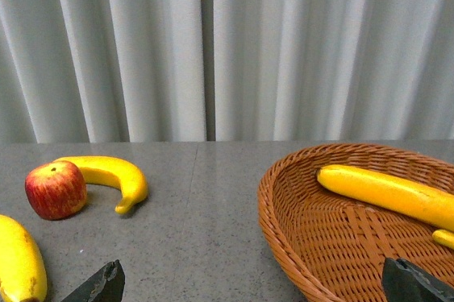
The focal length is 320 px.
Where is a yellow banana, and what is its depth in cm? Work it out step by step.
Location: (416, 200)
Edges: (393, 210), (404, 179)
Size in the image = sqrt((404 - 393)^2 + (210 - 179)^2) = 33 px
Real size ≈ 3.8 cm
Depth = focal length * real size / size in the image = 320 * 3.8 / 33 = 36.8 cm
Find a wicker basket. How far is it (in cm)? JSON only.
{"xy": [331, 240], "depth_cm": 33.9}
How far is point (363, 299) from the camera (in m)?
0.271
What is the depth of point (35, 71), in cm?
58.4
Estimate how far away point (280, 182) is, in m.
0.362
